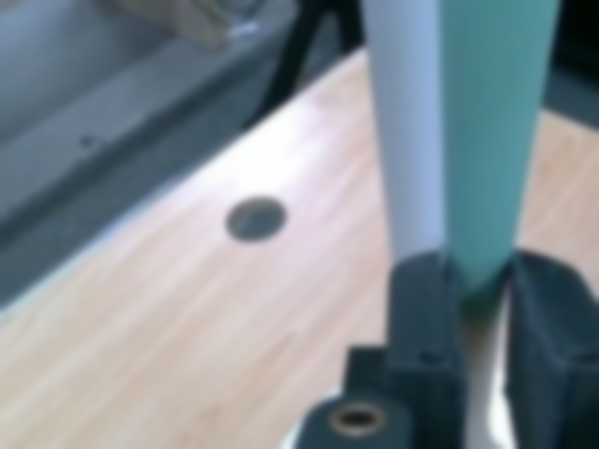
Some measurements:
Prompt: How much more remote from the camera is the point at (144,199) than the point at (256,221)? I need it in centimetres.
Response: about 92.7 cm

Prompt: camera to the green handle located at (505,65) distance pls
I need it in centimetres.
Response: about 7.3 cm

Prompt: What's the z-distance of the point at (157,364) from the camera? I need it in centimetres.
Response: about 49.7 cm

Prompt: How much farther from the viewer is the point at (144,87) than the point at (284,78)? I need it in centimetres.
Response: about 27.6 cm

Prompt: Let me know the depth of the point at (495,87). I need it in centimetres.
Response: about 7.5 cm

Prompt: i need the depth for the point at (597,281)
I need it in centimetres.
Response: about 47.4 cm

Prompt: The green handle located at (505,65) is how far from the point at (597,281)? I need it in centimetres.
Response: about 44.9 cm

